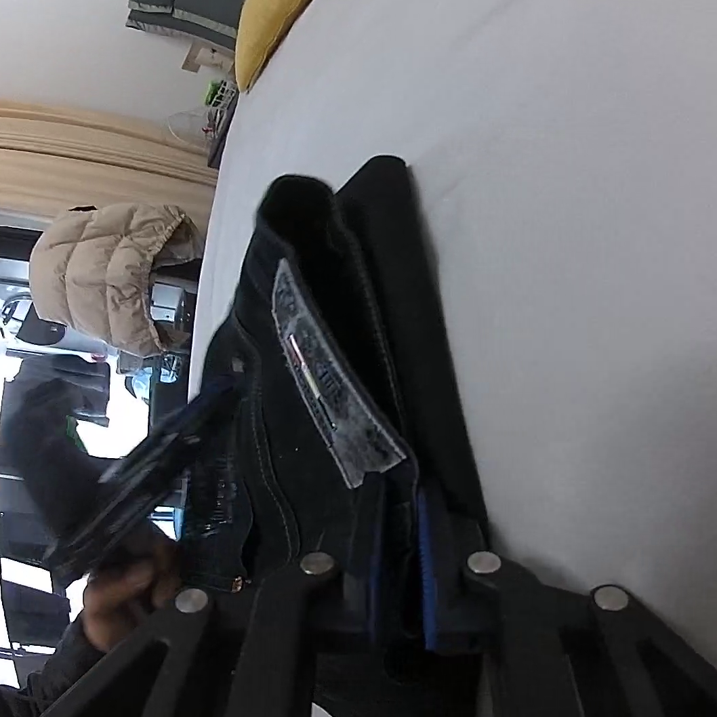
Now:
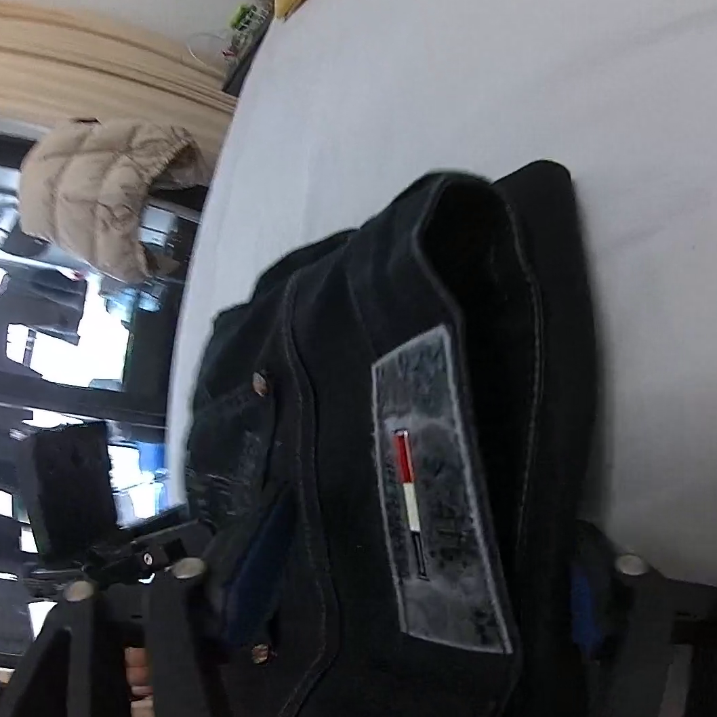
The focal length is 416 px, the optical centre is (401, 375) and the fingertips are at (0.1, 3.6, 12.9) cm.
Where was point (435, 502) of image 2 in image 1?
[317, 368]
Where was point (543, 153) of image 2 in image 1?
[385, 150]
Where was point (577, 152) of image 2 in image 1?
[417, 141]
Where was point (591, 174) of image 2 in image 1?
[424, 156]
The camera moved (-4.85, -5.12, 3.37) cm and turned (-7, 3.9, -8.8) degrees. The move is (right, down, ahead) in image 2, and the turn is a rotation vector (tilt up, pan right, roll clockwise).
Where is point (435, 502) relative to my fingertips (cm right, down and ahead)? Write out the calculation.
Same point in image 1: (317, 368)
Lens distortion: small
With the camera's turn undone = (317, 368) rotated by (7, -3.9, 8.8) degrees = (292, 301)
Shift in y = 301 - 502 = -201 px
Pixels from centre = 301 - 375 = -74 px
Depth = (focal length * move down - pixels from centre * move ahead) / shift = (416 * (-5.12) - (-74) * 3.37) / (-201) = (-2129.92 - (-249.38)) / (-201) = -1880.54 / (-201) = 9.4 cm
Right of the camera ≈ 0.8 cm
Down from the camera ≈ 3.0 cm
From the fingertips = (right, down, depth) - fingertips = (0.8, 3.0, 9.4) - (0.1, 3.6, 12.9) = (0.7, -0.6, -3.5) cm
Between the fingers? maybe
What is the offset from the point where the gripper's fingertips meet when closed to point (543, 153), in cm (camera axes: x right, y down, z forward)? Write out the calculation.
Same point in image 1: (385, 150)
Lens distortion: too large to triangulate
Estimated depth ≈ 14.3 cm
Right of the camera ≈ 5.7 cm
Down from the camera ≈ -8.9 cm
From the fingertips = (right, down, depth) - fingertips = (5.7, -8.9, 14.3) - (0.1, 3.6, 12.9) = (5.6, -12.5, 1.4) cm
Between the fingers? no
